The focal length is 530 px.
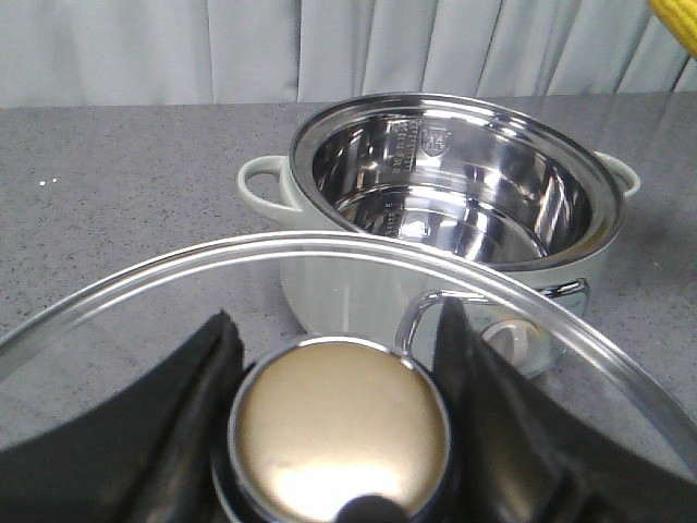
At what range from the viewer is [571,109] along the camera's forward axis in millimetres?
828

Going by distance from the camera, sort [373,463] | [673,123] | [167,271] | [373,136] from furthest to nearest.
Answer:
1. [673,123]
2. [373,136]
3. [167,271]
4. [373,463]

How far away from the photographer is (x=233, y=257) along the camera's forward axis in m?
0.197

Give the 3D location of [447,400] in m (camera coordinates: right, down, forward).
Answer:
(0.018, 0.030, 0.099)

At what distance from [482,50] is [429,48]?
0.269 feet

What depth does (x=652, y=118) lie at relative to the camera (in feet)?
2.721

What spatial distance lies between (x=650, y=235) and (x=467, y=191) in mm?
235

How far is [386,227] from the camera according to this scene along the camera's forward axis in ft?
1.585

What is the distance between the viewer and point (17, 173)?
0.555 m

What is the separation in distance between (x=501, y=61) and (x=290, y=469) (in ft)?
2.694

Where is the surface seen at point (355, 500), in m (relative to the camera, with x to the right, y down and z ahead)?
(0.001, 0.039, 0.081)

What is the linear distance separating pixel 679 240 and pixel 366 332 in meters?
0.441

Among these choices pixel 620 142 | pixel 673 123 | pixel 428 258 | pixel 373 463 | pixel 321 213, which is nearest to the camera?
pixel 373 463

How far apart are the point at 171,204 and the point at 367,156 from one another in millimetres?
212

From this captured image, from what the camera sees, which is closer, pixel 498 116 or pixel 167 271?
pixel 167 271

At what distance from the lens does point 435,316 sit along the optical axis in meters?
0.246

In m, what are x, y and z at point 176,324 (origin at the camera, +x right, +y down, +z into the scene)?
(-0.133, 0.067, 0.413)

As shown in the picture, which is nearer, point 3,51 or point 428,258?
point 428,258

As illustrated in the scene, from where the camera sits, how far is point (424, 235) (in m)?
0.481

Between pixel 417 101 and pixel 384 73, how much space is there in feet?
1.063

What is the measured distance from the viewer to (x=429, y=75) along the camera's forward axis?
0.792m

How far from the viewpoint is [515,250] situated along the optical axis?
0.448 m

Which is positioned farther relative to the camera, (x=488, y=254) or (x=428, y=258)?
(x=488, y=254)
